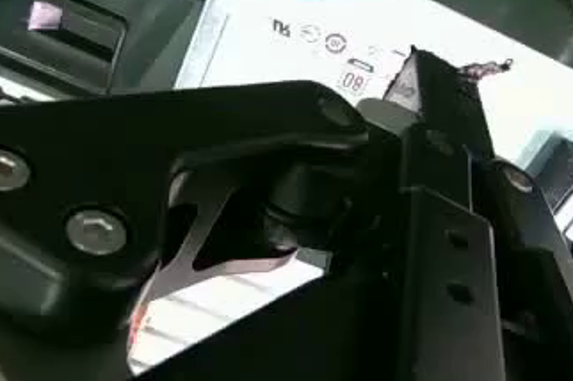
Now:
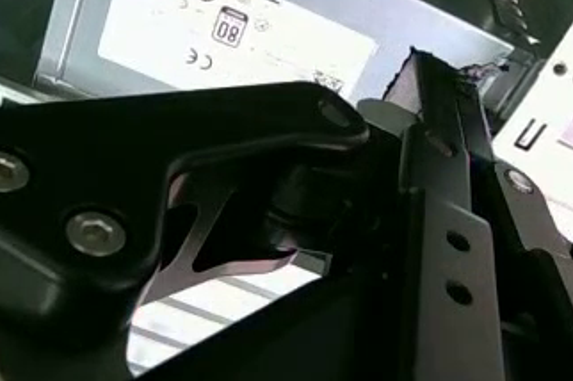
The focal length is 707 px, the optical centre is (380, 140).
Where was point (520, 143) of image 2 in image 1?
out of view
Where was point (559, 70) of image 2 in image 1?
out of view
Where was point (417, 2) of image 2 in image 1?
[537, 55]
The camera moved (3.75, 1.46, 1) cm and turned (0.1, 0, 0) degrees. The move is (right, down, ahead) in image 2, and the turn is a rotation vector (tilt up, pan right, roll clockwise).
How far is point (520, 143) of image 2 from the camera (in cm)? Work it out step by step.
Match in image 1: out of view, so can't triangulate
Depth ≈ 21.4 cm
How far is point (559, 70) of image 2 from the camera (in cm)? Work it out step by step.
Match in image 1: out of view, so can't triangulate
Depth ≈ 20.1 cm
